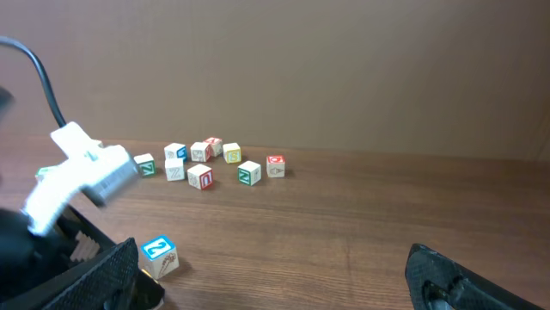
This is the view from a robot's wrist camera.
To bring the tool in line with the green-faced cube @ column 249, row 170, nudge it left.
Distance from the claw tips to the red-faced cube @ column 276, row 163 is estimated at 41.0 cm.
Along the tool axis, the green-faced cube @ column 249, row 170 sits beyond the tool tip by 35.2 cm.
